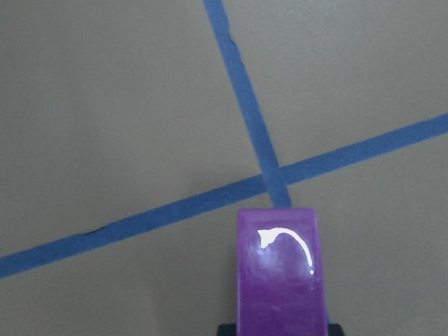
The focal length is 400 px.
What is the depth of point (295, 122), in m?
0.214
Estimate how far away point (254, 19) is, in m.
0.226
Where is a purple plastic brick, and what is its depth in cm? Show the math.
Location: (281, 286)
Opposite edges: (238, 272), (322, 272)
Span in pixels = 322 − 238 = 84 px
Actual span ≈ 3.3 cm
Distance from the camera = focal length × actual span / span in pixels = 400 × 3.3 / 84 = 15.7 cm
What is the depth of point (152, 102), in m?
0.217
